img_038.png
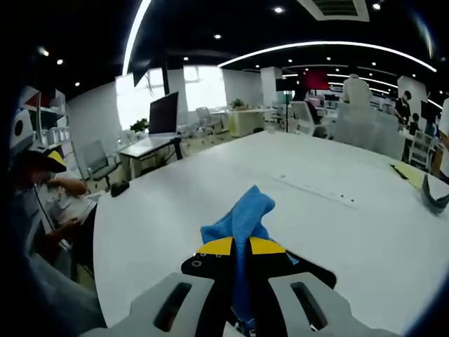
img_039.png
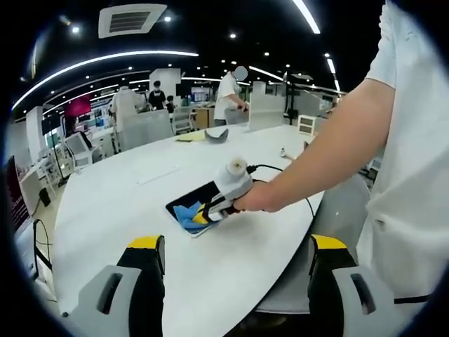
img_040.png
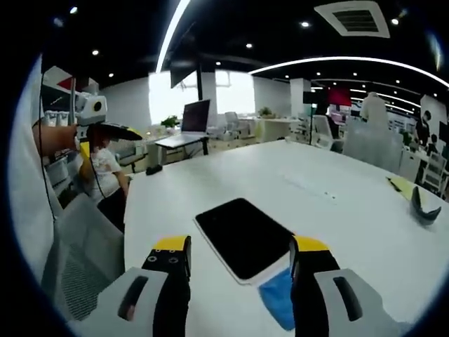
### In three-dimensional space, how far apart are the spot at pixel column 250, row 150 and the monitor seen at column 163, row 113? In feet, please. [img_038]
about 1.8 feet

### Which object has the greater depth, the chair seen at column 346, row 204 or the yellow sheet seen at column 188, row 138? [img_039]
the yellow sheet

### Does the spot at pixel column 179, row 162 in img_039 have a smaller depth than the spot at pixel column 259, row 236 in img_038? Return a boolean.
false

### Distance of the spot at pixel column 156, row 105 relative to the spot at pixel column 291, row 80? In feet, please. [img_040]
about 17.5 feet

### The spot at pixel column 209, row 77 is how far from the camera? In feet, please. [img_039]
about 17.2 feet

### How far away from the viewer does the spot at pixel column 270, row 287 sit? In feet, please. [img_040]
about 0.6 feet

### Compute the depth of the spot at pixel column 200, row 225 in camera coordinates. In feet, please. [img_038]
about 1.0 feet

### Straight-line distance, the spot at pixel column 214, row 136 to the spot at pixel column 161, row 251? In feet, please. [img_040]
about 15.7 feet

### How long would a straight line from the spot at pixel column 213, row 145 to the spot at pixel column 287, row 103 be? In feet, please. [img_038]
about 7.1 feet

